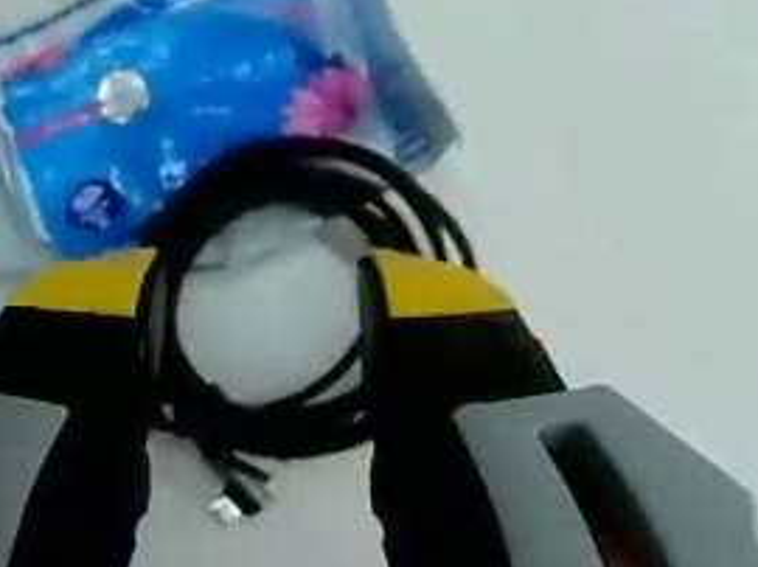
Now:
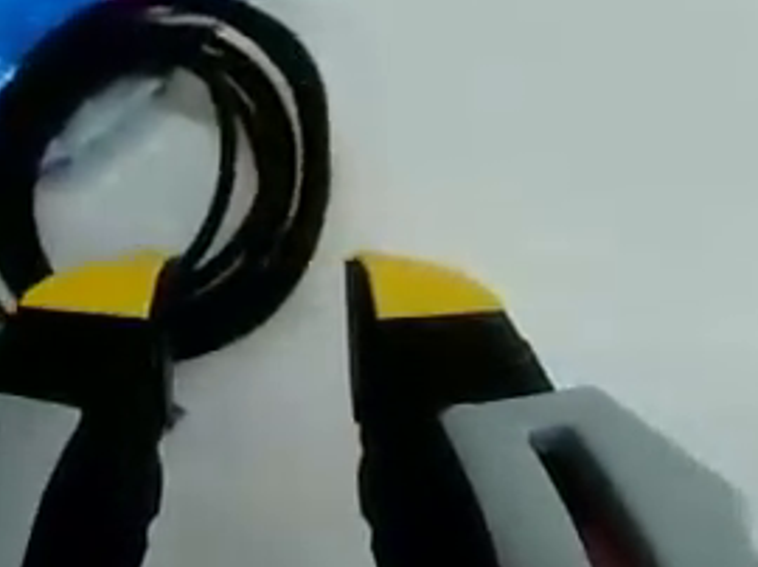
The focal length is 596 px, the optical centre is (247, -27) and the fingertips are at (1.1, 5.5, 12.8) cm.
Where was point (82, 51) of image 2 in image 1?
[254, 173]
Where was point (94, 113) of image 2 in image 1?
[253, 231]
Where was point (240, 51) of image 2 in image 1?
[400, 219]
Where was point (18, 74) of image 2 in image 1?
[190, 178]
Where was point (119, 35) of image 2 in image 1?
[302, 171]
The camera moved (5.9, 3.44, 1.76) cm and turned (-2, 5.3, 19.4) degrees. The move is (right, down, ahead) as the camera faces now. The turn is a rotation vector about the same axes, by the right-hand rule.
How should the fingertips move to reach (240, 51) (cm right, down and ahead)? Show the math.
Same point in image 1: (400, 219)
Lens distortion: too large to triangulate
Depth ≈ 17.2 cm
Right of the camera = (x − centre x) × depth / focal length = (240 − 247) × 17.2 / 596 = -0.2 cm
Down from the camera = (y − centre y) × depth / focal length = (51 − (-27)) × 17.2 / 596 = 2.3 cm
From the fingertips = (right, down, depth) − fingertips = (-0.2, 2.3, 17.2) − (1.1, 5.5, 12.8) = (-1.3, -3.2, 4.4) cm
Would the fingertips close on that exact spot? no
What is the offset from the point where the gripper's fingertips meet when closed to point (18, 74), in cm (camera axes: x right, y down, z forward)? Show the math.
Same point in image 1: (190, 178)
Lens distortion: too large to triangulate
Depth ≈ 17.3 cm
Right of the camera ≈ -7.1 cm
Down from the camera ≈ 3.1 cm
From the fingertips = (right, down, depth) − fingertips = (-7.1, 3.1, 17.3) − (1.1, 5.5, 12.8) = (-8.2, -2.4, 4.5) cm
Would the fingertips close on that exact spot? no
